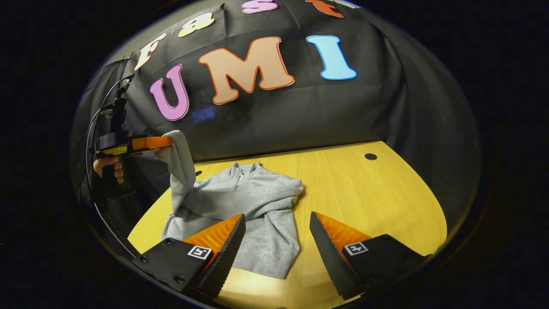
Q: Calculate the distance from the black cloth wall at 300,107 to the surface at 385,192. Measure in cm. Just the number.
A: 49.4
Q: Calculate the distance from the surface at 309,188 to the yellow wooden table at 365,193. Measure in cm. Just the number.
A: 17.9
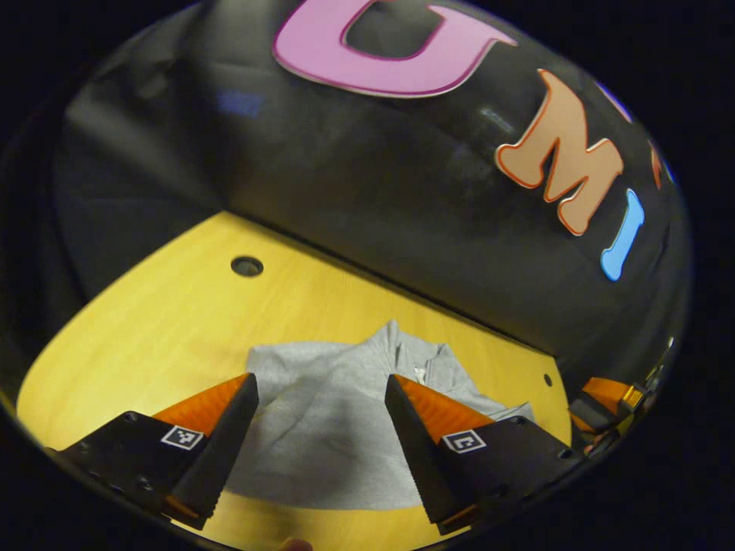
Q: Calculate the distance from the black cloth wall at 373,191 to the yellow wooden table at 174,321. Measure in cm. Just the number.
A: 31.8
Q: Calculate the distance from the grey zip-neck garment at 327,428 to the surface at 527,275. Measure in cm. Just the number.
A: 42.8
